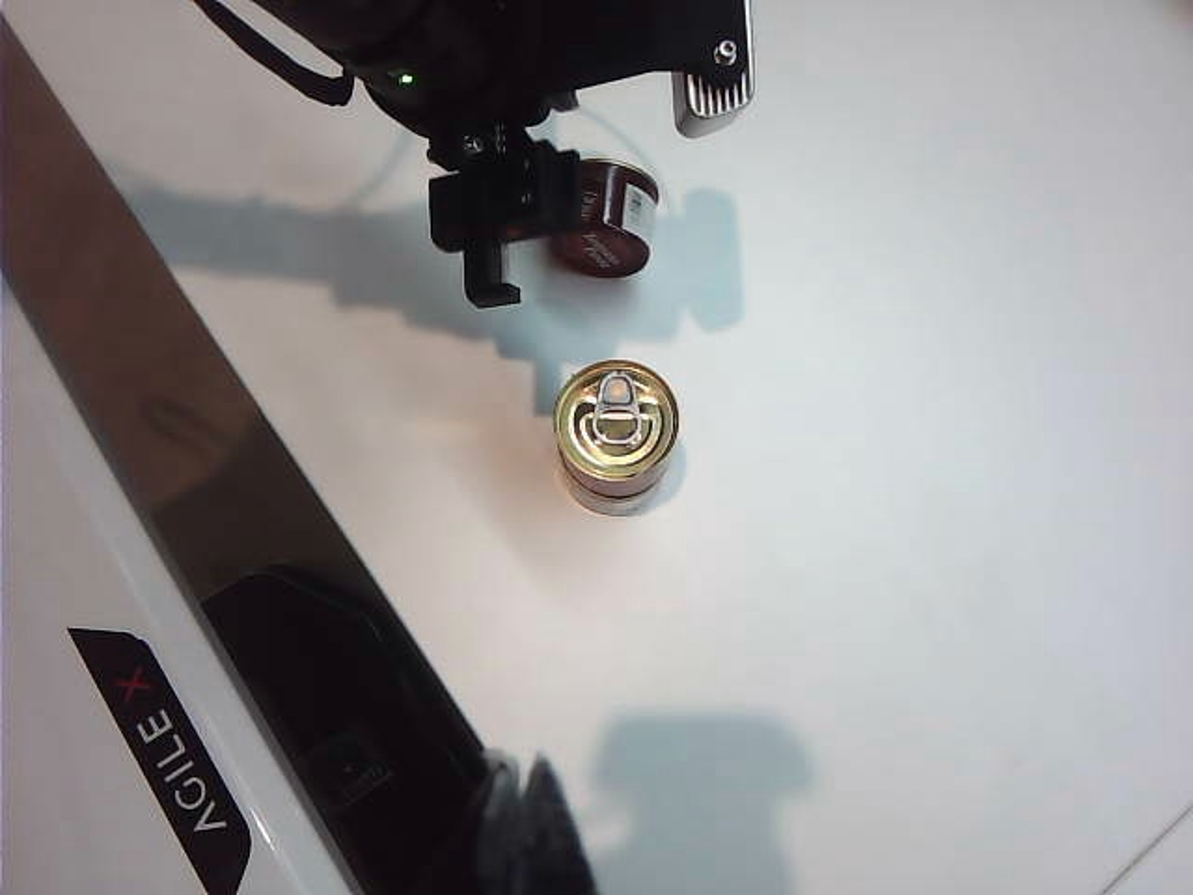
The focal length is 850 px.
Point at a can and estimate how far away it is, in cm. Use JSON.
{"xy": [616, 409], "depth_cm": 36.2}
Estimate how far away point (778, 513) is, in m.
0.425
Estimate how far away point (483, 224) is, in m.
0.303
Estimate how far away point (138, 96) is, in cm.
48.0
